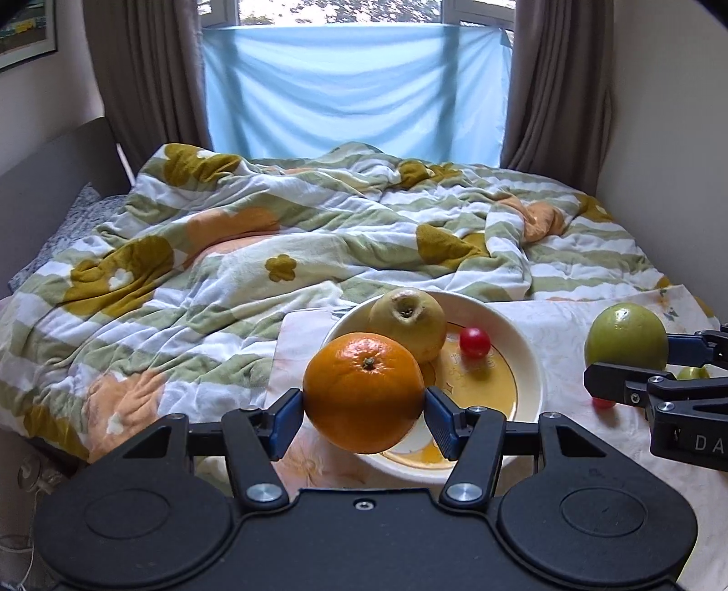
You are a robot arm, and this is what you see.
the big orange width, estimated: 0.051 m
the small red fruit @ (473, 339) camera distance: 0.303 m
the big orange range from camera: 0.131 m
